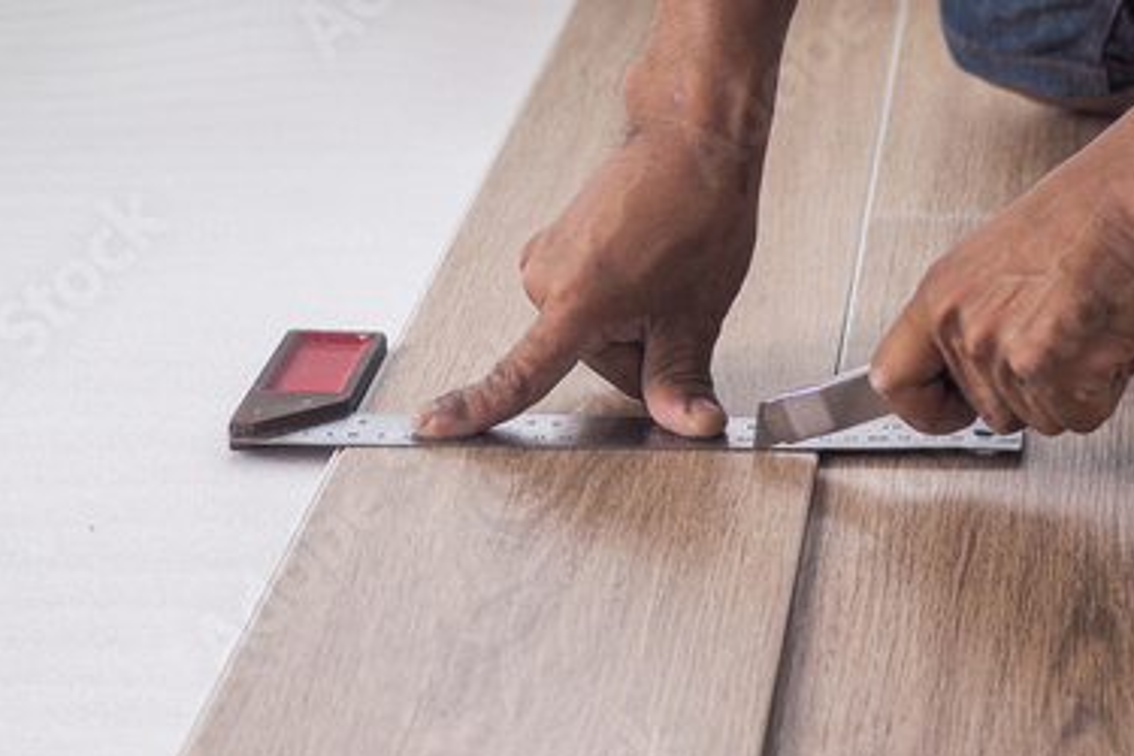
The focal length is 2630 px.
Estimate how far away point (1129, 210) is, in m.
0.953
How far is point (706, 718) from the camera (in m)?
0.917
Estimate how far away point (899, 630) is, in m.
0.962
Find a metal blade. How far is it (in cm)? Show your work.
Pixel: (817, 409)
Opposite edges: (757, 427), (878, 394)
Span in the image = sqrt((878 - 757)^2 + (427 - 394)^2) = 125 px
True span: about 5.0 cm
Distance from the camera = focal length * true span / span in the image = 2630 * 5.0 / 125 = 105.2 cm
